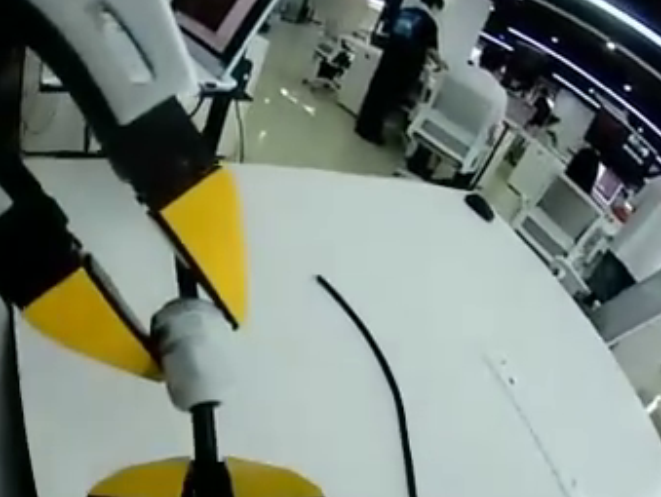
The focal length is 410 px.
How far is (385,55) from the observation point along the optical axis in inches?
131.74

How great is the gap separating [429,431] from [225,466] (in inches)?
14.34

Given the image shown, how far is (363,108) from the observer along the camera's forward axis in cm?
369.2

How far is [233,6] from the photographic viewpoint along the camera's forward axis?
527 mm

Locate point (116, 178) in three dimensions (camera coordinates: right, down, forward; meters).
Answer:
(-0.282, -0.100, 0.495)

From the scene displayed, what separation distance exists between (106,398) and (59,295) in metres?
0.243

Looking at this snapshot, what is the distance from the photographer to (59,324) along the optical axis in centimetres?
8.3

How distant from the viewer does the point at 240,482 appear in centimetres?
8.9

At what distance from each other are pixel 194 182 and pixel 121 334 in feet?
0.143

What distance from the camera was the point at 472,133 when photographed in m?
2.551

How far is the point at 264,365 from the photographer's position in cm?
37.5

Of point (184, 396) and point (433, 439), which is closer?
point (184, 396)

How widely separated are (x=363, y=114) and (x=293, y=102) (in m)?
0.683

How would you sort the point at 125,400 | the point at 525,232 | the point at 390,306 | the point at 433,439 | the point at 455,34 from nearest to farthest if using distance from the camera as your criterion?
the point at 125,400
the point at 433,439
the point at 390,306
the point at 525,232
the point at 455,34

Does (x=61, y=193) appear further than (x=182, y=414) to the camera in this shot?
Yes

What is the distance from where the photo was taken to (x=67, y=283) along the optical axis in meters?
0.083

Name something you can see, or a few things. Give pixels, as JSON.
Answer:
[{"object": "black cable", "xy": [205, 427]}]

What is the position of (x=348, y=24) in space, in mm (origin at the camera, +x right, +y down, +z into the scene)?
(422, -3032, 5071)
